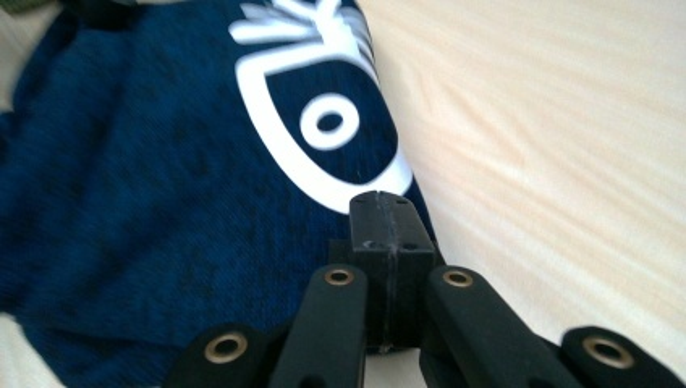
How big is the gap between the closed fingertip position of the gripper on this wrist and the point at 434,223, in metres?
0.058

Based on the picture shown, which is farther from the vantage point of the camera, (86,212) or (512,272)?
(512,272)

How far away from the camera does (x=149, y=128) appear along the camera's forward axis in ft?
0.382

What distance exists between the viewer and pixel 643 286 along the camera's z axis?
0.462ft

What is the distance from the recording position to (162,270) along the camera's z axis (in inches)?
4.00

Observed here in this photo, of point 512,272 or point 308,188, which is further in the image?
point 512,272

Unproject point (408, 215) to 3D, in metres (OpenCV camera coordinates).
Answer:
(0.016, 0.005, 0.087)

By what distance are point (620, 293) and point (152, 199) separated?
177mm

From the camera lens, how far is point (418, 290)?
2.96 inches

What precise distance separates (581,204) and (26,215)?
0.217 meters

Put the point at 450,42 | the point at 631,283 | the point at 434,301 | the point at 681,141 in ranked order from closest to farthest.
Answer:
the point at 434,301, the point at 631,283, the point at 681,141, the point at 450,42

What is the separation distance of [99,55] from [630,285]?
0.236m

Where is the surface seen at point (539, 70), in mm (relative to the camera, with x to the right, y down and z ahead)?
(121, -76, 215)

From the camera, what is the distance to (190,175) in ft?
0.360

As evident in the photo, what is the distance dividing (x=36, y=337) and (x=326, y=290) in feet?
0.328

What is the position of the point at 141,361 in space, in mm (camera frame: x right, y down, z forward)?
(-53, 44, 91)

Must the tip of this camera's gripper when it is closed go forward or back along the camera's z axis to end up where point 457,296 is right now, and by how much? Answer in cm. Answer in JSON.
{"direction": "back", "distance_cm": 4.8}

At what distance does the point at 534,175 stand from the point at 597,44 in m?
0.127

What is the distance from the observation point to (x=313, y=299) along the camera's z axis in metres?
0.061

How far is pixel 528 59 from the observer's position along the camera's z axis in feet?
0.726

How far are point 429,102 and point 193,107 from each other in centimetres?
13.3

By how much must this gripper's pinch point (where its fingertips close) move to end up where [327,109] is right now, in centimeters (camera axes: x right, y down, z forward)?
(-1.4, -3.4, 0.3)

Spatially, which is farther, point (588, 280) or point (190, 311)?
point (588, 280)

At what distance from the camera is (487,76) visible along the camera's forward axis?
0.699 ft

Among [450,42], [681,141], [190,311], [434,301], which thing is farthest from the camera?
[450,42]

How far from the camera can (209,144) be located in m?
0.112

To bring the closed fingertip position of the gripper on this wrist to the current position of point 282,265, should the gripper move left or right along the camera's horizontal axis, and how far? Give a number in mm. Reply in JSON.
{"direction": "left", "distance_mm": 25}
